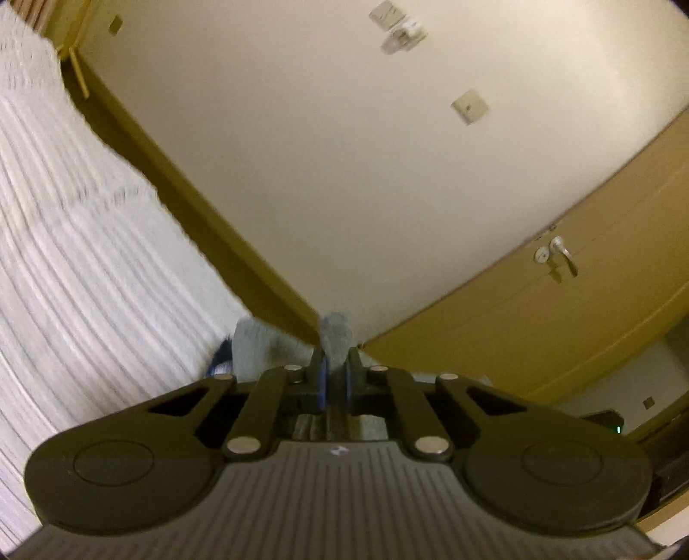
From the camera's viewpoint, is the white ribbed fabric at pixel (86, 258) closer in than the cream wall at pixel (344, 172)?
yes
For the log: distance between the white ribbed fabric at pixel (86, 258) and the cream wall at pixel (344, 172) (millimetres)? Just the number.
914
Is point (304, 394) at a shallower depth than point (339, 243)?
yes
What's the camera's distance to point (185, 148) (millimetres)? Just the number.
1043
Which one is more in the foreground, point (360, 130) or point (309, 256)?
point (360, 130)
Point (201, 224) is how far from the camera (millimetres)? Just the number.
1170
